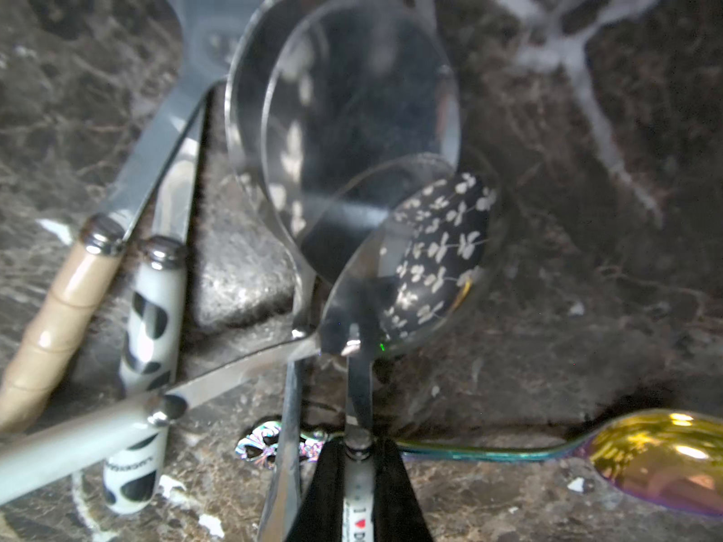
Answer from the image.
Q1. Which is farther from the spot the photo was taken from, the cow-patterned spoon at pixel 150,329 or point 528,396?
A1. point 528,396

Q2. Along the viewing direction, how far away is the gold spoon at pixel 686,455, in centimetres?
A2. 8.9 cm

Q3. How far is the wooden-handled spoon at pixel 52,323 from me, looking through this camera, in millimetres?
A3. 75 mm

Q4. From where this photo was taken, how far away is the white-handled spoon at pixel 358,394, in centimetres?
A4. 8.4 cm

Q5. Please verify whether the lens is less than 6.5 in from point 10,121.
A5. yep

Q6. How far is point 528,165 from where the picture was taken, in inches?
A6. 2.8 in

